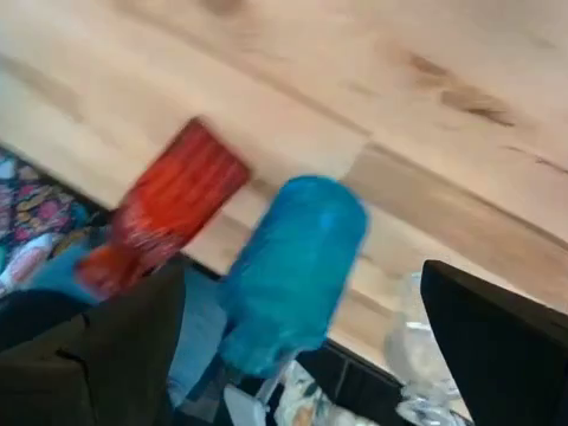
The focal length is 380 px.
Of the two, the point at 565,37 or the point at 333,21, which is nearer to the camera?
the point at 565,37

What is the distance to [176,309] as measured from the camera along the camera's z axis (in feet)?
0.32

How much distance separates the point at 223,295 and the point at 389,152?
114 mm

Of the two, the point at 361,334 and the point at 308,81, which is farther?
the point at 361,334

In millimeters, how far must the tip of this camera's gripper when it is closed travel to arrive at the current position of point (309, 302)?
84

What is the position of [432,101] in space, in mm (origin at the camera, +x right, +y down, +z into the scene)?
(66, -50, 173)

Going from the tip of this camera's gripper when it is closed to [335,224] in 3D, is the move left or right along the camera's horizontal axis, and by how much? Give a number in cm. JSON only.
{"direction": "right", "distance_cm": 2.2}

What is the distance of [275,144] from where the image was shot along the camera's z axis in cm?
22.9

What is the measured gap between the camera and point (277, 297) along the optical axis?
0.605 ft

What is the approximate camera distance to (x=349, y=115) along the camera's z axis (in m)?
0.20

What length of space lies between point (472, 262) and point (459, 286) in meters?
0.16

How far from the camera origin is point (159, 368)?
0.09 metres

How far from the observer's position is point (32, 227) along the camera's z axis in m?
1.87

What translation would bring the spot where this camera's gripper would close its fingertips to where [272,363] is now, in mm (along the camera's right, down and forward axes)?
(-11, 54, 76)

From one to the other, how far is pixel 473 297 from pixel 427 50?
11.5 centimetres

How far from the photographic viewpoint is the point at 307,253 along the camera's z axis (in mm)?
199

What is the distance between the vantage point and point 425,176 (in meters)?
0.20

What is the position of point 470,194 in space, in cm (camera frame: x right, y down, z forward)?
(9.5, -0.9, 19.9)

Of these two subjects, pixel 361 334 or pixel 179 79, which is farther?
pixel 361 334

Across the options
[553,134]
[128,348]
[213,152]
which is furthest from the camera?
[213,152]

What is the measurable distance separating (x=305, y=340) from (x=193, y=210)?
9.4 centimetres

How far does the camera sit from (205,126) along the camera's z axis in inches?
9.47

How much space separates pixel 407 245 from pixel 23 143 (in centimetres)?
36.4

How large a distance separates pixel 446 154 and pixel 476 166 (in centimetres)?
1.5

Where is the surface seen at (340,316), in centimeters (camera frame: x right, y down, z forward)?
(4.9, 9.1, 34.0)

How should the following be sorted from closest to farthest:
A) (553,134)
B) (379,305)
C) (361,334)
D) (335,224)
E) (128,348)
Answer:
(128,348)
(553,134)
(335,224)
(379,305)
(361,334)

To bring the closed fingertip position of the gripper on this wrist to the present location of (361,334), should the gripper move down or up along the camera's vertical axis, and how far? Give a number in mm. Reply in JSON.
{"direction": "down", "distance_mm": 90}
